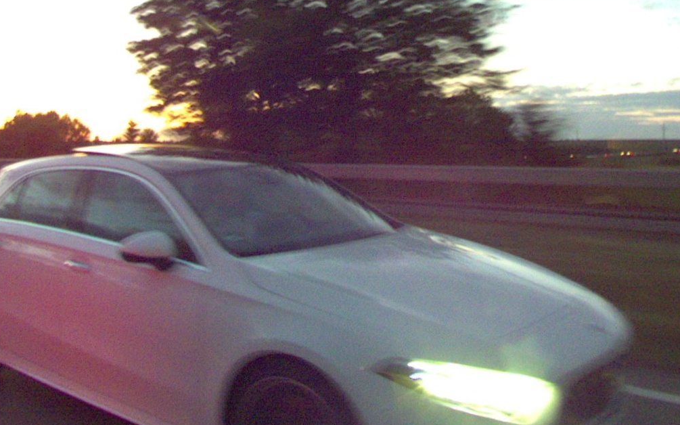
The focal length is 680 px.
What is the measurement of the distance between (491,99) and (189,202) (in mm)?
19908

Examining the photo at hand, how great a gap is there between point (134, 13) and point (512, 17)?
14.7m

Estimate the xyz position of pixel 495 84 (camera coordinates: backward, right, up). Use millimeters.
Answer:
(-21776, 4885, 3961)

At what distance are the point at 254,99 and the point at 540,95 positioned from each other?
10121mm

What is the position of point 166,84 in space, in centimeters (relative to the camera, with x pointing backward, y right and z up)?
(-2649, -701, 500)

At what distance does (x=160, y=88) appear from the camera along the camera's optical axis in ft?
87.9

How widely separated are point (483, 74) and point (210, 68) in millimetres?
9743

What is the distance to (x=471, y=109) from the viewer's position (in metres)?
26.2

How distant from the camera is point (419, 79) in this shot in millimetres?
20418

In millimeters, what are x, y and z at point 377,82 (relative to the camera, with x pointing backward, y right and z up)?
(-22101, 1236, 4114)

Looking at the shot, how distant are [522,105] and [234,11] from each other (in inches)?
426

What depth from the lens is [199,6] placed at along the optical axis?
2463cm

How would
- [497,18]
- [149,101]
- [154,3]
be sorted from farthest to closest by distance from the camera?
[149,101] > [154,3] > [497,18]

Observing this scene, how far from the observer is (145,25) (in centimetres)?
2596

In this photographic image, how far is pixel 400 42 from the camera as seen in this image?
65.2 ft

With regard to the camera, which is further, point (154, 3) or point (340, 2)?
point (154, 3)

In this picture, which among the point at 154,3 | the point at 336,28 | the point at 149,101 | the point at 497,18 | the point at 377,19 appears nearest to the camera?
the point at 336,28

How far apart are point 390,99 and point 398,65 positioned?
2.86 meters

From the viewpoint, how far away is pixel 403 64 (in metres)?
19.6

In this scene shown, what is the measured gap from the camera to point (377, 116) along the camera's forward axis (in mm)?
22008

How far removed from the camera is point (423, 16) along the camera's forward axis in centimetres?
2142

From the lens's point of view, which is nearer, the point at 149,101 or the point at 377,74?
the point at 377,74

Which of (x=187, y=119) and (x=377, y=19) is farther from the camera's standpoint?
(x=187, y=119)
